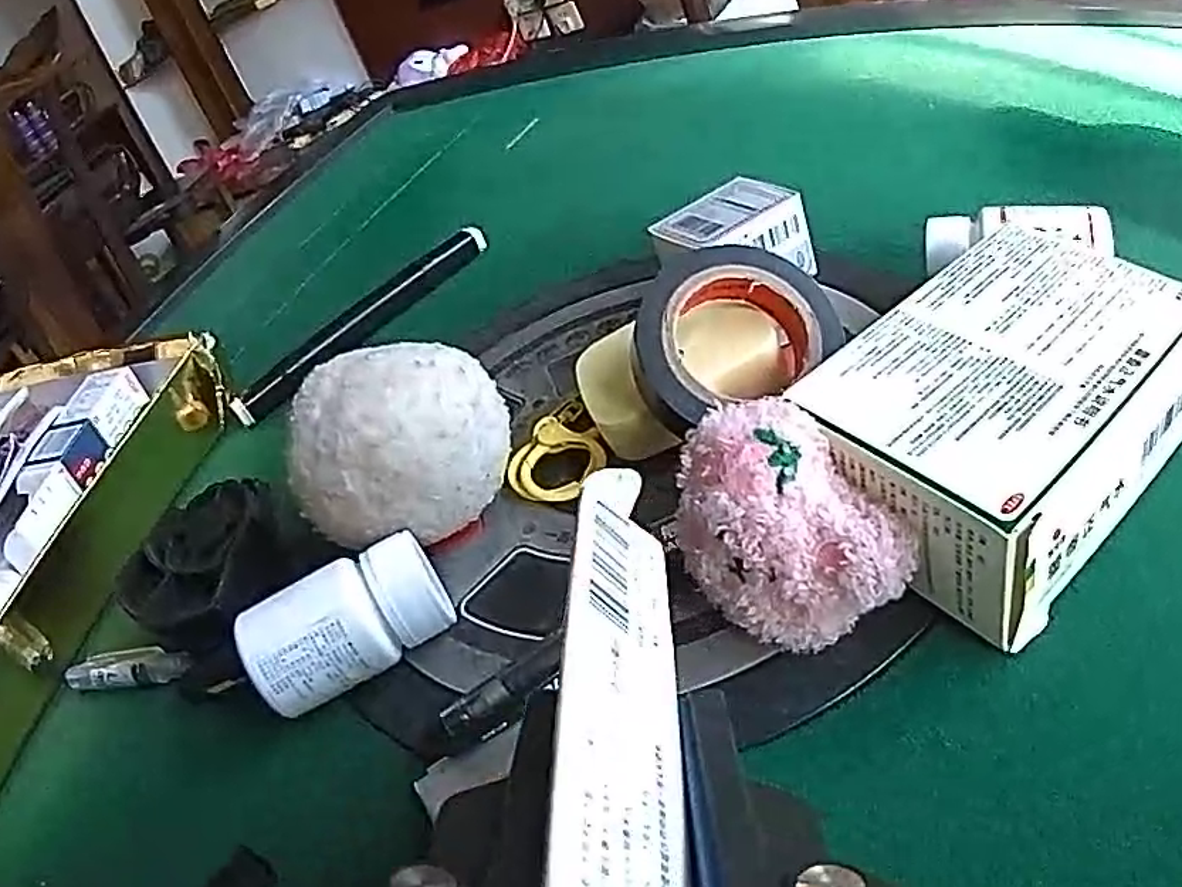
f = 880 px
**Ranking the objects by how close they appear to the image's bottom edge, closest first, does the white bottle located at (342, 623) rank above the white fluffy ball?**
Yes

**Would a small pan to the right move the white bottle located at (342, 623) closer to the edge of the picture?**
Yes

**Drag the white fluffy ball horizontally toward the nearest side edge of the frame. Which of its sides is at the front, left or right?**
Left

